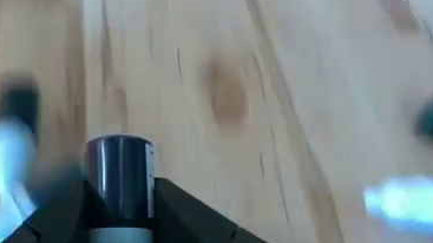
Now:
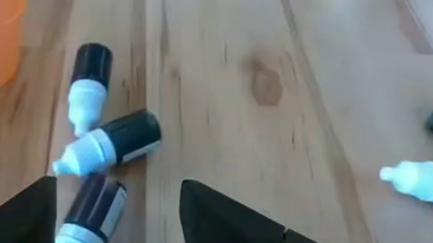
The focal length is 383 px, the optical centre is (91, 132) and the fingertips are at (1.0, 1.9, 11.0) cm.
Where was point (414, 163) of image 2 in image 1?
[403, 181]
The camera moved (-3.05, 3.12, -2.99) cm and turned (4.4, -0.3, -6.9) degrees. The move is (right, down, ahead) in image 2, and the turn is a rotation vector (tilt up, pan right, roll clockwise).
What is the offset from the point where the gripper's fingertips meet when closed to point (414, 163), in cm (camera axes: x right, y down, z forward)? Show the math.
In image 1: (403, 181)
Lens distortion: small
Without the rotation = (403, 181) rotated by (-4.4, 0.3, 6.9) degrees = (402, 250)
Shift in y = 250 − 163 = 87 px
Pixels from centre = 250 − 132 = 118 px
Depth = (focal length × move down − pixels from centre × move ahead) / shift = (383 × 3.12 − 118 × (-2.99)) / 87 = (1194.96 − (-352.82)) / 87 = 1547.78 / 87 = 17.8 cm
Right of the camera ≈ 15.3 cm
Down from the camera ≈ 1.4 cm
Offset = (right, down, depth) − fingertips = (15.3, 1.4, 17.8) − (1.0, 1.9, 11.0) = (14.3, -0.5, 6.8) cm
Between the fingers? no
